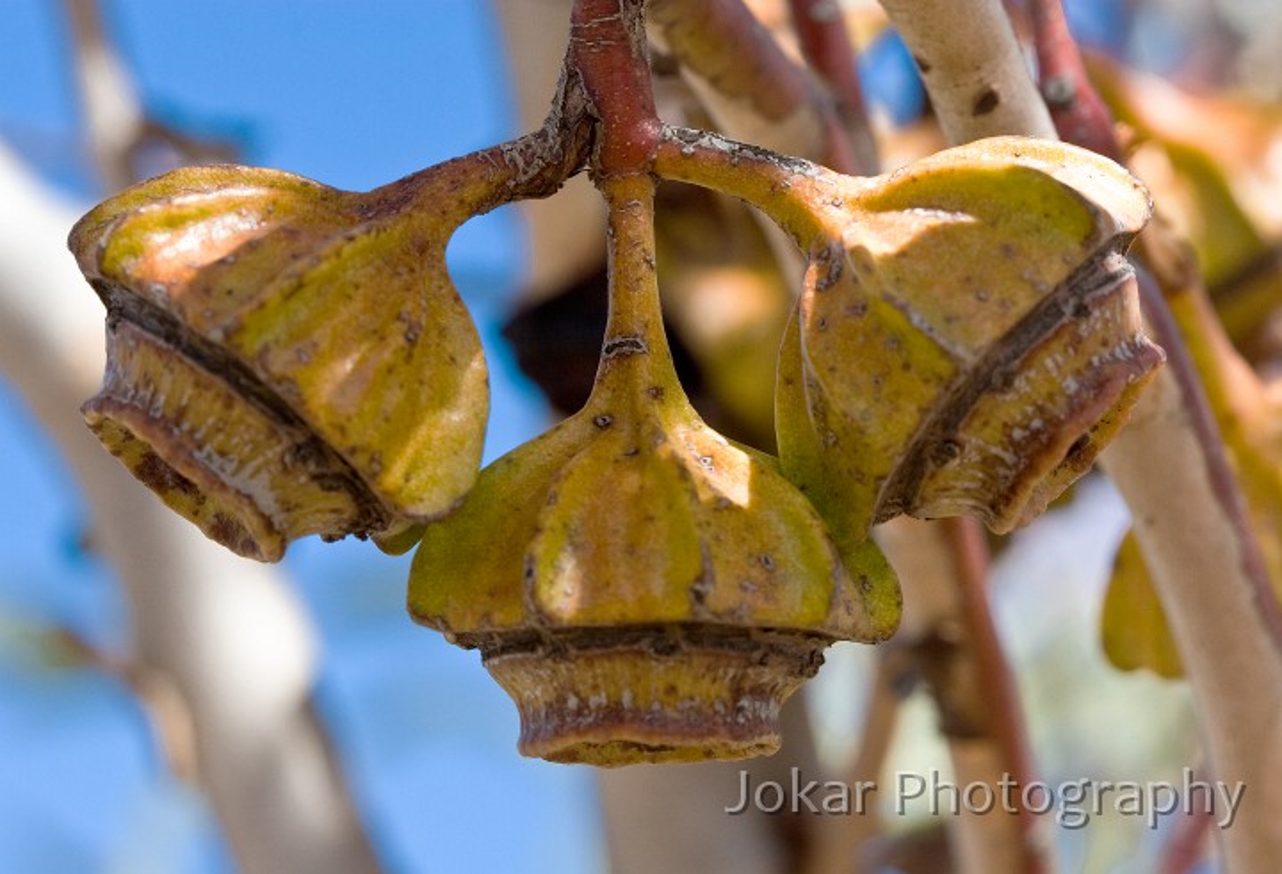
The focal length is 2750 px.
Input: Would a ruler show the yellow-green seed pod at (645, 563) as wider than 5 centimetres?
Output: no
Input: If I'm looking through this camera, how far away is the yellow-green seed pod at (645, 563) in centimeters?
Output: About 17.6 centimetres from the camera.
